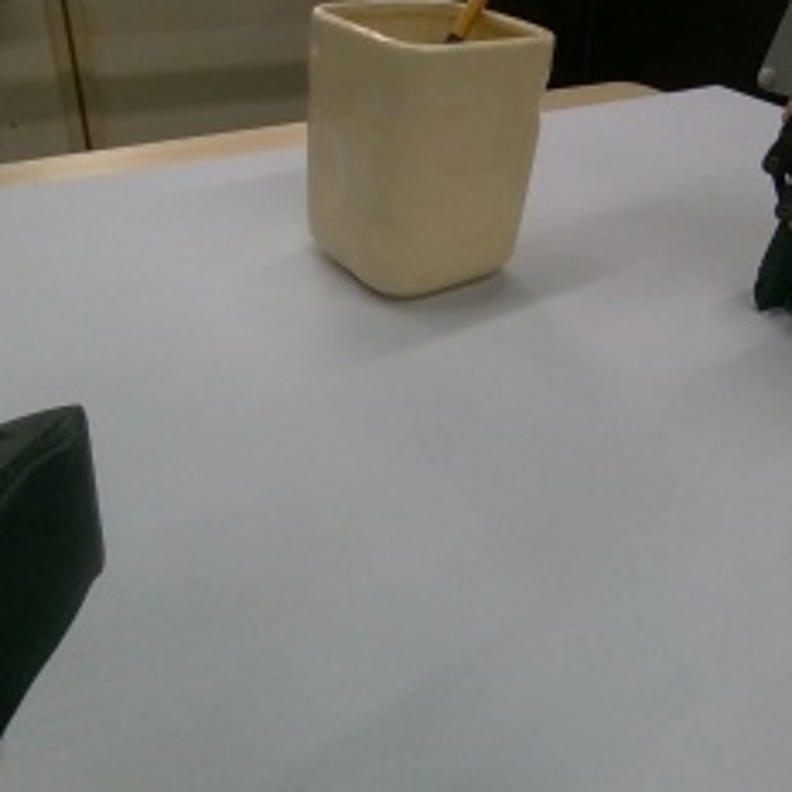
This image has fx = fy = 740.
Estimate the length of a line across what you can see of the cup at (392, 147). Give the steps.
Actual size ≈ 9.8 cm
Edge pixels: (307, 144), (533, 152)
Size in pixels = √((533 - 307)² + (152 - 144)²) = 226 px
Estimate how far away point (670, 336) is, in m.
0.329
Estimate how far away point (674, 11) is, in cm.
127.6
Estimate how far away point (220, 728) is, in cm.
17.5
